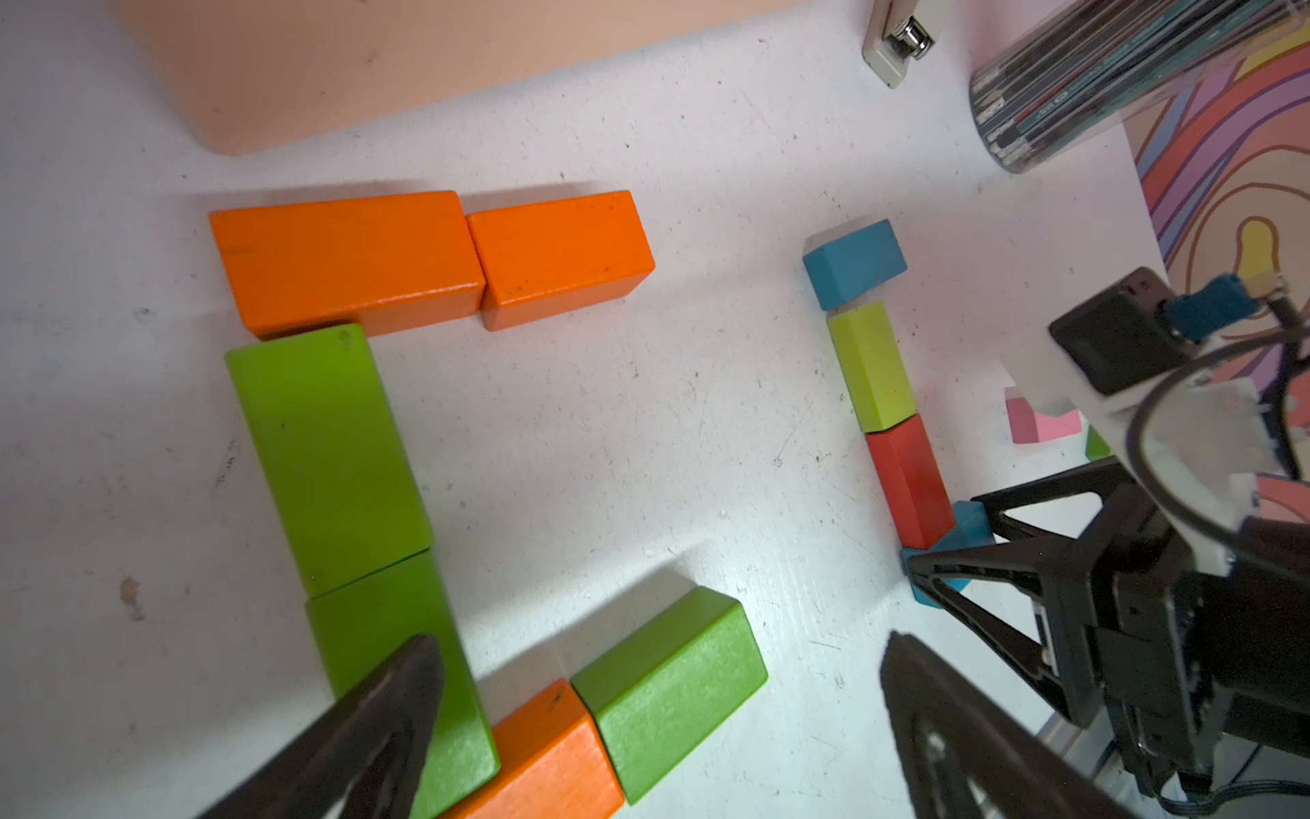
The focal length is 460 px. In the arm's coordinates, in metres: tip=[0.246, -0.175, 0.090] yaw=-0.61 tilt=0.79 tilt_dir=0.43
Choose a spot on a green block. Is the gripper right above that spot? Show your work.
Green block: at (675, 678)
Where the gripper would land: (559, 595)
Error right in the picture: about 0.031 m
Error up in the picture: about -0.022 m
Picture right, in the arm's axes = (cos(yaw), sin(yaw)) = (cos(-0.61), sin(-0.61)) = (0.820, -0.573)
Picture up, in the arm's axes = (-sin(yaw), cos(yaw)) = (0.573, 0.820)
Move = error right * picture right + error up * picture up = 0.031 * (0.820, -0.573) + (-0.022) * (0.573, 0.820) = (0.013, -0.036) m
Goal = tip + move = (0.246, -0.175) + (0.013, -0.036) = (0.259, -0.211) m
Length of the move = sqrt(0.013^2 + (-0.036)^2) = 0.038 m
Lined up (within 0.02 m)? 0.038 >= 0.02, so no
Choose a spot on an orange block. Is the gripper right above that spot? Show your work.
Orange block: at (375, 263)
Where the gripper would land: (559, 595)
Error right in the picture: about -0.062 m
Error up in the picture: about 0.090 m
Picture right, in the arm's axes = (cos(yaw), sin(yaw)) = (cos(-0.61), sin(-0.61)) = (0.820, -0.573)
Picture up, in the arm's axes = (-sin(yaw), cos(yaw)) = (0.573, 0.820)
Move = error right * picture right + error up * picture up = -0.062 * (0.820, -0.573) + 0.090 * (0.573, 0.820) = (0.001, 0.109) m
Goal = tip + move = (0.246, -0.175) + (0.001, 0.109) = (0.247, -0.066) m
Length of the move = sqrt(0.001^2 + 0.109^2) = 0.109 m
Lined up (within 0.02 m)? 0.109 >= 0.02, so no
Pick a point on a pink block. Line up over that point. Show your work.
Pink block: at (1034, 428)
Where the gripper would land: (559, 595)
Error right in the picture: about 0.303 m
Error up in the picture: about 0.070 m
Picture right, in the arm's axes = (cos(yaw), sin(yaw)) = (cos(-0.61), sin(-0.61)) = (0.820, -0.573)
Picture up, in the arm's axes = (-sin(yaw), cos(yaw)) = (0.573, 0.820)
Move = error right * picture right + error up * picture up = 0.303 * (0.820, -0.573) + 0.070 * (0.573, 0.820) = (0.289, -0.116) m
Goal = tip + move = (0.246, -0.175) + (0.289, -0.116) = (0.535, -0.291) m
Length of the move = sqrt(0.289^2 + (-0.116)^2) = 0.311 m
Lined up before moving (within 0.02 m)? 0.311 >= 0.02, so no
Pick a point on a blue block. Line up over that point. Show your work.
Blue block: at (857, 260)
Where the gripper would land: (559, 595)
Error right in the picture: about 0.144 m
Error up in the picture: about 0.141 m
Picture right, in the arm's axes = (cos(yaw), sin(yaw)) = (cos(-0.61), sin(-0.61)) = (0.820, -0.573)
Picture up, in the arm's axes = (-sin(yaw), cos(yaw)) = (0.573, 0.820)
Move = error right * picture right + error up * picture up = 0.144 * (0.820, -0.573) + 0.141 * (0.573, 0.820) = (0.199, 0.033) m
Goal = tip + move = (0.246, -0.175) + (0.199, 0.033) = (0.445, -0.142) m
Length of the move = sqrt(0.199^2 + 0.033^2) = 0.202 m
Lined up before moving (within 0.02 m)? 0.202 >= 0.02, so no
